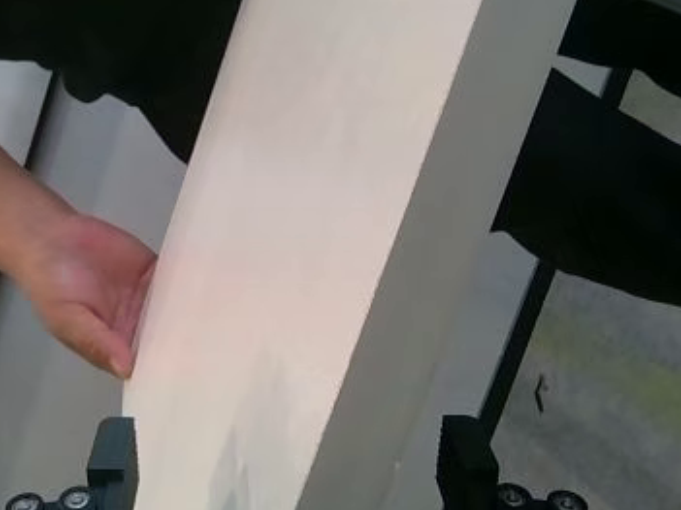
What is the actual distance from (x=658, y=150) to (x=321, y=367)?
62.0 centimetres

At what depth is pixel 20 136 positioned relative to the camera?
122.3 centimetres

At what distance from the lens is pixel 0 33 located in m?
0.561

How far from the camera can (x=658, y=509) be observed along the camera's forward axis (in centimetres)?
110.2

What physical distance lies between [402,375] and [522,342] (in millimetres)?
1415

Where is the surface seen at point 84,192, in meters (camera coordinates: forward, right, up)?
(1.276, -0.444, 0.108)

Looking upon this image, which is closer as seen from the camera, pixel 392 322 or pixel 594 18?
pixel 392 322

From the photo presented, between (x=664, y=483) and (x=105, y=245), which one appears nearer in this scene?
(x=105, y=245)

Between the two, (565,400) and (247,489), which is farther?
(565,400)

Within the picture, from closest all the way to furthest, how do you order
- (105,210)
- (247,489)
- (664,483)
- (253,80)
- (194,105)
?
1. (247,489)
2. (253,80)
3. (194,105)
4. (664,483)
5. (105,210)

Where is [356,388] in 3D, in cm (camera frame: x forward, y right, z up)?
(15.5, 0.3, -2.7)

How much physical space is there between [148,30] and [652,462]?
0.940 m

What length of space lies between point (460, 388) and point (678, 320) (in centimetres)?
47.7

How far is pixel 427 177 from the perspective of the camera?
0.478 ft

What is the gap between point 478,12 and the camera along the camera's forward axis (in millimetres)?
142

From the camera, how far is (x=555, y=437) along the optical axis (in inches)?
53.35

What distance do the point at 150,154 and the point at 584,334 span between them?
807 millimetres

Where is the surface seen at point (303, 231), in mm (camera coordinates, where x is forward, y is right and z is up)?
(204, -10, 6)

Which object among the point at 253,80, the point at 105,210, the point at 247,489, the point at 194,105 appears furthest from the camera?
the point at 105,210

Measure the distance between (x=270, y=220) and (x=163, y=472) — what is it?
0.359 feet

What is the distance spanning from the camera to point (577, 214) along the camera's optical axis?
0.694 metres

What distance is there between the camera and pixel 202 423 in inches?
9.73

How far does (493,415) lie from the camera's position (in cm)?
154.1
